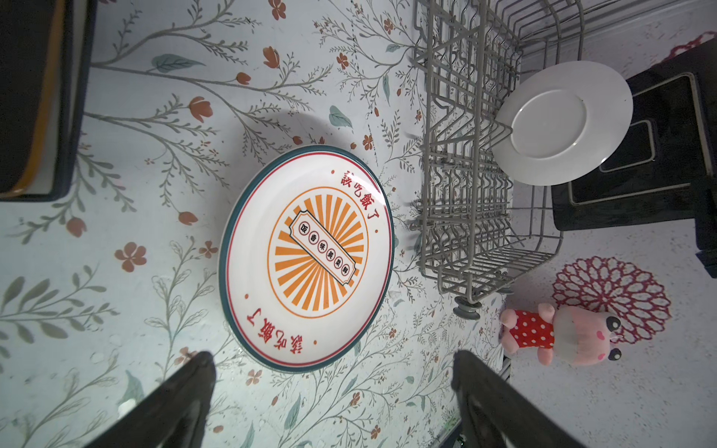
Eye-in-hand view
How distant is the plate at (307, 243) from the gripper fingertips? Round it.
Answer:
5 in
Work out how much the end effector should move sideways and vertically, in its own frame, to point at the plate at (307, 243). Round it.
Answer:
left 1 in and down 1 in
